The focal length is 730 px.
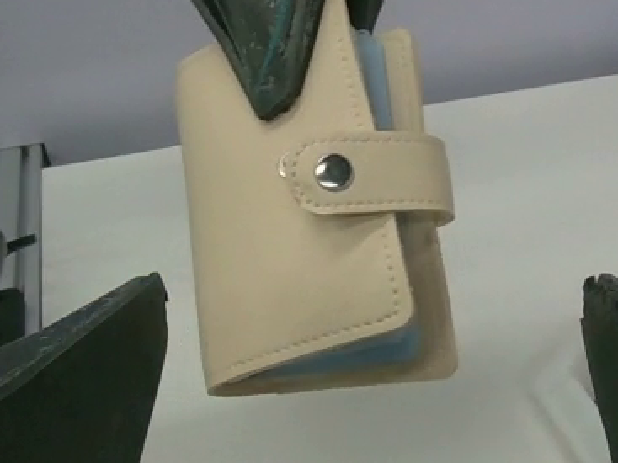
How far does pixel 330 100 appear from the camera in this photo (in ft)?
0.654

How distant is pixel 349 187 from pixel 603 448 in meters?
0.322

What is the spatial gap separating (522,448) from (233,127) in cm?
33.7

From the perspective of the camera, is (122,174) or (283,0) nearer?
(283,0)

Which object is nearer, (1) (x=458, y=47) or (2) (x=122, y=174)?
(2) (x=122, y=174)

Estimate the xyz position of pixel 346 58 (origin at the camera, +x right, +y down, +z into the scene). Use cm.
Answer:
(1.1, -4.8, 20.0)

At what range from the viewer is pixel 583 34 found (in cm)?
82.8

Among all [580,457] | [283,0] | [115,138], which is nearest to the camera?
[283,0]

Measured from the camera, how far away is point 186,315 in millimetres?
564

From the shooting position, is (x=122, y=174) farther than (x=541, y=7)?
No

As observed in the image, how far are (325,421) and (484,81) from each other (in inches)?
19.75

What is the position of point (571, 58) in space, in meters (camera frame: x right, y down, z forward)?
(0.318, -0.210, 0.846)

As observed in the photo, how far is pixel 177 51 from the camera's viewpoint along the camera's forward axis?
2.372 feet

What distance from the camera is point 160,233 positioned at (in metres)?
0.638

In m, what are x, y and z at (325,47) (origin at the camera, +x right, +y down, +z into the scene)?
(0.005, -0.052, 0.205)

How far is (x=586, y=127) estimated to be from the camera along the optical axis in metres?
0.743

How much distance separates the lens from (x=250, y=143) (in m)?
0.212

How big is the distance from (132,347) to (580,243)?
1.781ft

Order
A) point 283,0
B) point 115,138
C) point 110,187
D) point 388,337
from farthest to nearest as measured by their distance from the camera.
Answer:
point 115,138, point 110,187, point 283,0, point 388,337

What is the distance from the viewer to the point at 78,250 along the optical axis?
62.7 centimetres

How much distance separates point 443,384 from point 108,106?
0.443m

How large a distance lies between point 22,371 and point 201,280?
0.401 ft

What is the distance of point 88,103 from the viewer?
0.735 metres
